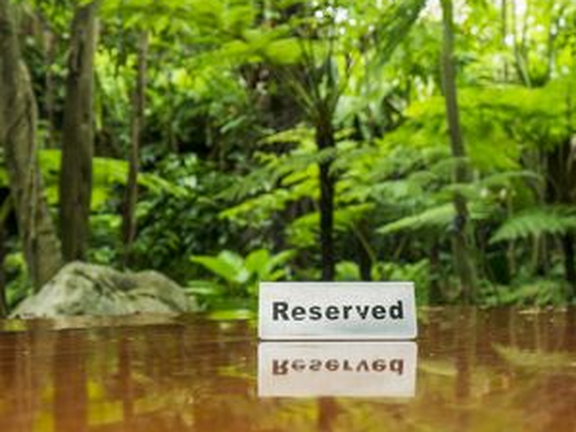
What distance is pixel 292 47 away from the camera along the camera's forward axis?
3000 mm

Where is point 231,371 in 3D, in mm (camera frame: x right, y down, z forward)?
(-29, 79, 512)

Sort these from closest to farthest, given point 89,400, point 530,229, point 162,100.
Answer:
point 89,400, point 530,229, point 162,100

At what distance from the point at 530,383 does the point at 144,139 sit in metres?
5.65

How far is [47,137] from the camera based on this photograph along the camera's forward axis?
5.33 m

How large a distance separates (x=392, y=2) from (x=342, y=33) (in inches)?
10.6

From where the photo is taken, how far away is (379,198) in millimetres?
3973

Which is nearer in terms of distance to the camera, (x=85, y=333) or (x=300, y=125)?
(x=85, y=333)

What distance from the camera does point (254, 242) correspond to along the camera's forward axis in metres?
5.15

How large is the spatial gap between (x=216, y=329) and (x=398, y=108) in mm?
4530

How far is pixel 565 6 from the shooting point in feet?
12.7

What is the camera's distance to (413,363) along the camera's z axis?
0.53 meters

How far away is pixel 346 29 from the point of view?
3.31m

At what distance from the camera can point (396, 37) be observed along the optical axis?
2547mm

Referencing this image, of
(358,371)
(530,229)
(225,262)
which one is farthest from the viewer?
(225,262)

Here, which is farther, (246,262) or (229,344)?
(246,262)

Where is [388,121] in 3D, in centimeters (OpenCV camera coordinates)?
(51, -48, 507)

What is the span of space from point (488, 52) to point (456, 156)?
1.51 meters

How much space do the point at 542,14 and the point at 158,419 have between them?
4.17 meters

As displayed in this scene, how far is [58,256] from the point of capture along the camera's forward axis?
9.06 ft

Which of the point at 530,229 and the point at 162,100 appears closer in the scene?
the point at 530,229

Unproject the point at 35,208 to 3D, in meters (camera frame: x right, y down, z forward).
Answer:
(-0.67, -0.02, 2.69)

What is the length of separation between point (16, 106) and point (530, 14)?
257 centimetres
